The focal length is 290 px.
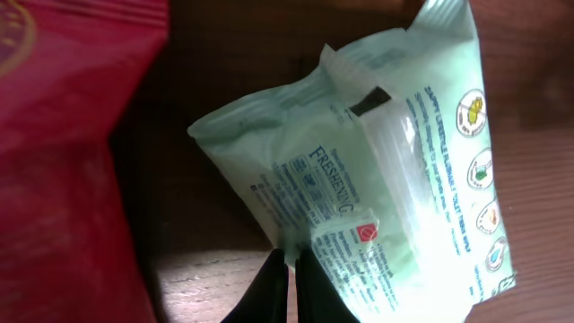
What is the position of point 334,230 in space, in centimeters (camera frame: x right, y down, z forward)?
(1.3, 1.9, 8.2)

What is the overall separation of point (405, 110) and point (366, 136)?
1.2 cm

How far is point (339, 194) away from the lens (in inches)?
3.02

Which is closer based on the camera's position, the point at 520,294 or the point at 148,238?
the point at 148,238

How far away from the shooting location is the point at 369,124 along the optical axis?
0.230 feet

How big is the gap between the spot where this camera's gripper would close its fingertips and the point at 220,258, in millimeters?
22

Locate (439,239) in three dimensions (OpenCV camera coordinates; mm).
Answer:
(46, 24, 89)

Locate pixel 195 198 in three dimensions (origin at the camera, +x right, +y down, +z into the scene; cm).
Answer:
(-2.8, 1.1, 8.8)

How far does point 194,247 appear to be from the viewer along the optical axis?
0.301 ft

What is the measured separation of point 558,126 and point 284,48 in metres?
0.142

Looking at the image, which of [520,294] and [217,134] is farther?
[520,294]

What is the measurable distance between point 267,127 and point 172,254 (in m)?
0.050

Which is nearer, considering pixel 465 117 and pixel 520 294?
pixel 465 117

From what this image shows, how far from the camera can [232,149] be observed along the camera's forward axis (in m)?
0.076

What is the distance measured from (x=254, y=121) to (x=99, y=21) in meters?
0.038

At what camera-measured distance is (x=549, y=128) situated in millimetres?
137

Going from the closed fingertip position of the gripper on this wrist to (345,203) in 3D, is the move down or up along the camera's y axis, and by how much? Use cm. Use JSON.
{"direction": "up", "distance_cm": 2.3}

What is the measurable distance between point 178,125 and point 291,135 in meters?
0.032

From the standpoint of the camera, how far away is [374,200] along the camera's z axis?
78 millimetres

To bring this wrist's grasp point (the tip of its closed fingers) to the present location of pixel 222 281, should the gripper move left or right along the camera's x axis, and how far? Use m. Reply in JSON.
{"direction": "left", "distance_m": 0.022}

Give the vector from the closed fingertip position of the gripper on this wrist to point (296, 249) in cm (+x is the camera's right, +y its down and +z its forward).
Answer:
(0.3, -0.7, -0.7)

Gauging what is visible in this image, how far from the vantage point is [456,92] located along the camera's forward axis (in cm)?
7.5

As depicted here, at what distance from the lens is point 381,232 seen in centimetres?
8.3

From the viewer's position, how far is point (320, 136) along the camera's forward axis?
2.84 inches

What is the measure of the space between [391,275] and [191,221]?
0.212 ft
